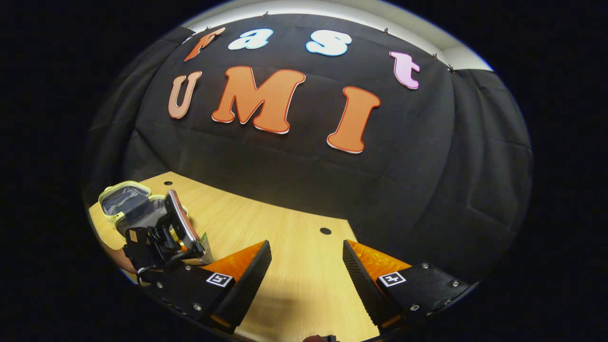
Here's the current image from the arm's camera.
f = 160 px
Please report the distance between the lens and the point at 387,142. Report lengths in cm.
57.9 cm.
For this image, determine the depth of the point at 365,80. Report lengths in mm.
485 mm.
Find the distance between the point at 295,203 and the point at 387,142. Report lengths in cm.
52.2 cm.
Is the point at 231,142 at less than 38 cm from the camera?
Nope.
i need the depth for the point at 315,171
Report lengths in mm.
641 mm.
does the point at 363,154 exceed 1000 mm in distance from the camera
Nope.
